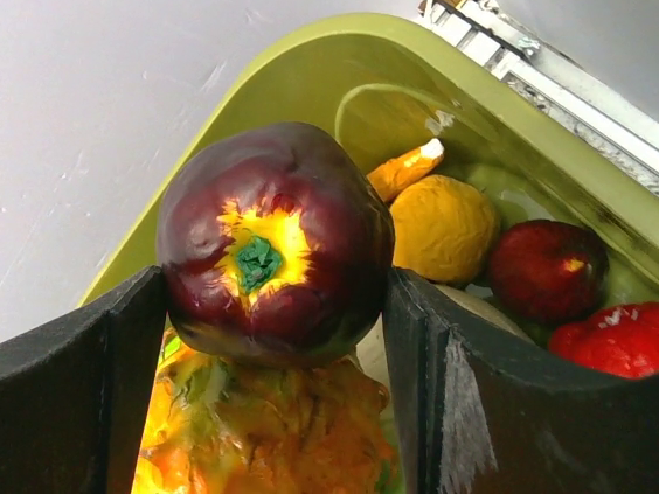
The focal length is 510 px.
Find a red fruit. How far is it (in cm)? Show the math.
Pixel: (548, 268)
Edges: (536, 322), (558, 221)
Size in pixels = √((558 - 536)² + (322 - 221)²) = 103 px
Actual size ≈ 4.6 cm
Depth = focal length × actual size / size in pixels = 510 × 4.6 / 103 = 22.8 cm
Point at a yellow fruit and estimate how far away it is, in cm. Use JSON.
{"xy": [445, 224], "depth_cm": 24.1}
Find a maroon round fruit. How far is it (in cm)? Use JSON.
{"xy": [277, 242], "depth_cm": 11.5}
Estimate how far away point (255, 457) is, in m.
0.128
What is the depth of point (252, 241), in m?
0.116
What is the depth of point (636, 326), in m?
0.193
